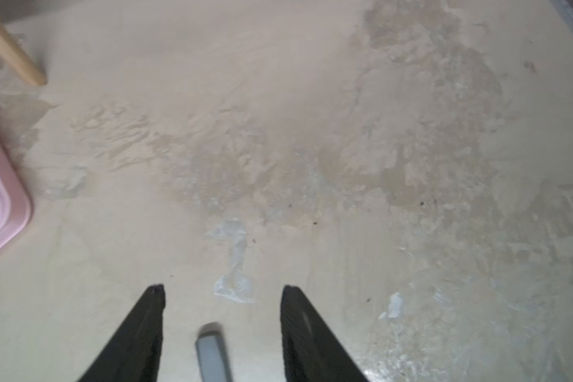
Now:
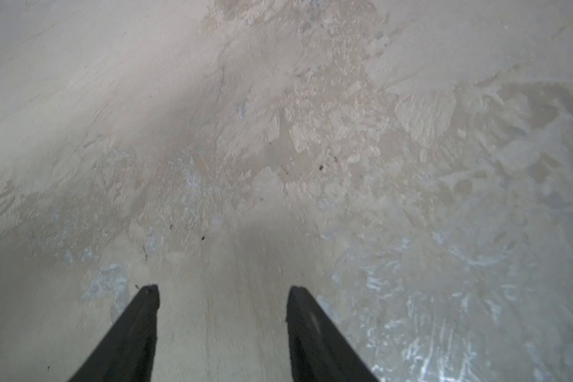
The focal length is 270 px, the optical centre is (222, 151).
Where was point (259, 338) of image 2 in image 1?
[345, 306]
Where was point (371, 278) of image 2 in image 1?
[437, 293]
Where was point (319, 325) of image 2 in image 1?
on the gripper
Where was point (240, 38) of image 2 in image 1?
[379, 69]
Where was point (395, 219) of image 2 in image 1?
[466, 260]
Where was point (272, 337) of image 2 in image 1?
[355, 308]
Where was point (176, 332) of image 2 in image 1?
[282, 283]
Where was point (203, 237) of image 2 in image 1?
[315, 222]
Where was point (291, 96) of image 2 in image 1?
[412, 138]
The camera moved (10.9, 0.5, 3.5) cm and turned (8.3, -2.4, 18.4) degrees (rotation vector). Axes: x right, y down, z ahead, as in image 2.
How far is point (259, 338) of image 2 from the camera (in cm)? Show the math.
Match in image 1: (345, 306)
Lens distortion: small, but non-square pixels can throw off triangulation
Depth ≈ 13.9 cm
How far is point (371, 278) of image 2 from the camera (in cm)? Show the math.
Match in image 1: (437, 293)
Lens distortion: small, but non-square pixels can throw off triangulation
Depth ≈ 13.5 cm
